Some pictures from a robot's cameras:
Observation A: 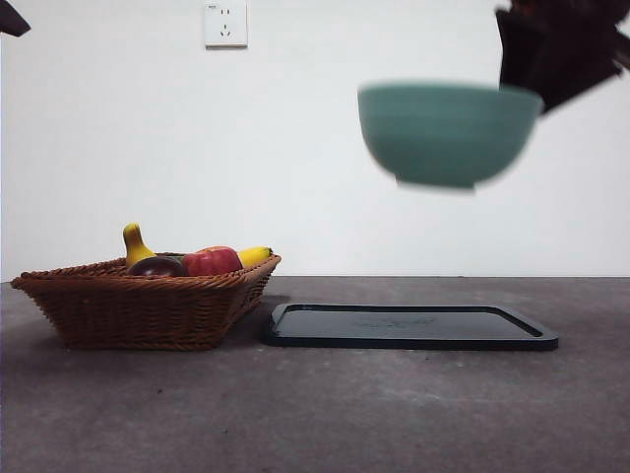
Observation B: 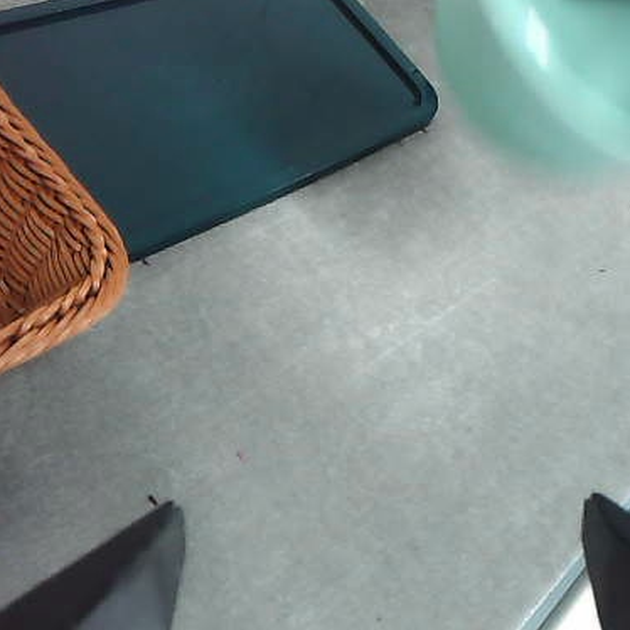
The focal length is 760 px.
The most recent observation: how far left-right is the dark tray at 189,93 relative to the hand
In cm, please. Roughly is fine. left 12
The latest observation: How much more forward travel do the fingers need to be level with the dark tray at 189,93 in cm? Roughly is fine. 36
